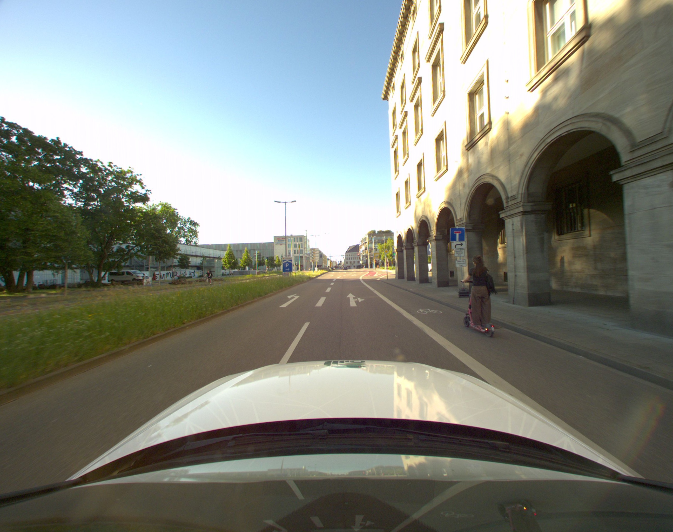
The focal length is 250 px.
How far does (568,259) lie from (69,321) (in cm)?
1536

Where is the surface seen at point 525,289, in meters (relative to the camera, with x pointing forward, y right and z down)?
(7.85, 5.73, 0.77)

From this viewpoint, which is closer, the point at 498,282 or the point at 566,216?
the point at 498,282

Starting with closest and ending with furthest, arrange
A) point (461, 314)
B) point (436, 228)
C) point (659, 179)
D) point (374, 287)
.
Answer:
point (659, 179), point (461, 314), point (436, 228), point (374, 287)

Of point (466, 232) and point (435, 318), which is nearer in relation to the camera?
point (435, 318)

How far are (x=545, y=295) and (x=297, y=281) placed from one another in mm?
17468

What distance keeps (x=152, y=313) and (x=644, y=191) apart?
10378 millimetres

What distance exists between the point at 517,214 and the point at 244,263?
55258 mm

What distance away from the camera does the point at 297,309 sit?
911 cm

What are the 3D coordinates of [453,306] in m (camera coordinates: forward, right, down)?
(9.01, 4.01, 1.49)

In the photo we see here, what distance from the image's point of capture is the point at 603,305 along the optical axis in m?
7.05

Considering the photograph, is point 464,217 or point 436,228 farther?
point 436,228

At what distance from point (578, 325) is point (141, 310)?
1044 centimetres

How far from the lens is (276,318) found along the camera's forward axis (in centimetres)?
777

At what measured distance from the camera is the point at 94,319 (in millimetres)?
4928

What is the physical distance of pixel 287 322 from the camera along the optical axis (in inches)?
274

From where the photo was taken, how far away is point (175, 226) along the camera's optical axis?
246ft

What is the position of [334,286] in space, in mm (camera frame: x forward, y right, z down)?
(20111, -510, 1722)

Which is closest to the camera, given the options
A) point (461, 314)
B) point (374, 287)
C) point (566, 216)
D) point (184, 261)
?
point (461, 314)

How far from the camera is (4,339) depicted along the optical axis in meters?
3.70

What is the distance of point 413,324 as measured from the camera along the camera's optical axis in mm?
6640

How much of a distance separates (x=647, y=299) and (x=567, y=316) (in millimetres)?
1604

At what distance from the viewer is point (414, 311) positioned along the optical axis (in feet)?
27.6
